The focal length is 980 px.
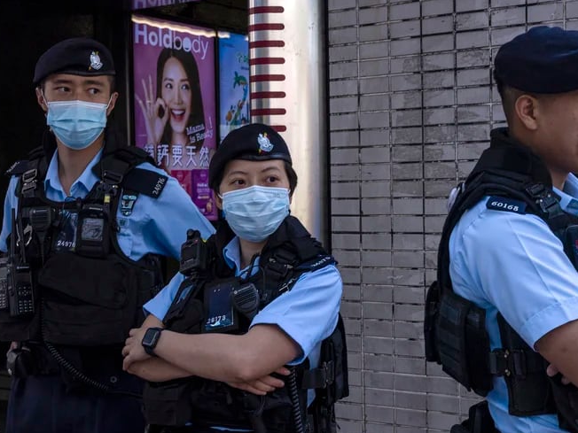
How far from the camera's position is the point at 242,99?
782 centimetres

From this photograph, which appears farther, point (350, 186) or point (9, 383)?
point (9, 383)

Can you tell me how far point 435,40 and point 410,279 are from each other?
101 cm

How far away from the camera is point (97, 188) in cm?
347

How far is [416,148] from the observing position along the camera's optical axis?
421 cm

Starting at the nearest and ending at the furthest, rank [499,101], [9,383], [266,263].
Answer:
[266,263] → [499,101] → [9,383]

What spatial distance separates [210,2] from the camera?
25.6ft

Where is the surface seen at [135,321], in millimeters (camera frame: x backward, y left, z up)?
(-3346, 531, -365)

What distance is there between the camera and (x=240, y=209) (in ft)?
9.85

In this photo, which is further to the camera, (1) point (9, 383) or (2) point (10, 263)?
(1) point (9, 383)

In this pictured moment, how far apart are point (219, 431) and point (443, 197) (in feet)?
5.49

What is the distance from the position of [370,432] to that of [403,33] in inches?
68.1

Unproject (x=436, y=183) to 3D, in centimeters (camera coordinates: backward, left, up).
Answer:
(-416, -61, 14)

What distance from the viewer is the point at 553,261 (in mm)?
2338

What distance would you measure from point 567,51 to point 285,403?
1.24m

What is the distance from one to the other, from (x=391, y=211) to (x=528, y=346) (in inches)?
72.9

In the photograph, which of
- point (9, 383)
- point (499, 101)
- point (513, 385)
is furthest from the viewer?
point (9, 383)

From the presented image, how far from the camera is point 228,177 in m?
3.05

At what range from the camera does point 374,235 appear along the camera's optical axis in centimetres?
428

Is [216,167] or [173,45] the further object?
[173,45]

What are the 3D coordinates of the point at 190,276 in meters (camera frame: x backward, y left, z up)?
(-3.06, 0.31, -0.19)

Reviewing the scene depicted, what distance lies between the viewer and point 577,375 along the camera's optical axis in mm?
2304

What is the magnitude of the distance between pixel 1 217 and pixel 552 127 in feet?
20.6
